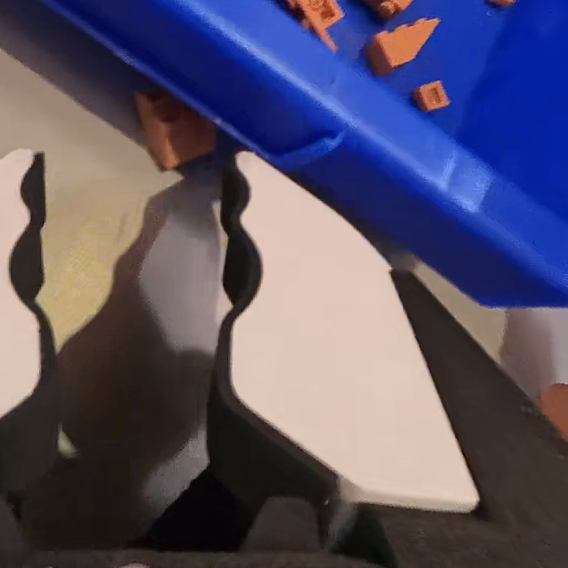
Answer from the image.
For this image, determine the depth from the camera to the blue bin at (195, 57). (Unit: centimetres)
11.5 cm, roughly.
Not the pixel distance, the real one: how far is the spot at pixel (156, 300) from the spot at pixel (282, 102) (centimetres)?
About 6.2 cm, straight-line.
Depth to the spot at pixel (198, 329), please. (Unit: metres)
It's about 0.155 m away.
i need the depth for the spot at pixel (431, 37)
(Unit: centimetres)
Depth: 19.9 cm.
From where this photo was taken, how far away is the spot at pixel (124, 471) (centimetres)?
Looks like 14.3 cm.
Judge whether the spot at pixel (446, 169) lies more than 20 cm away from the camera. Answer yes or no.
No.
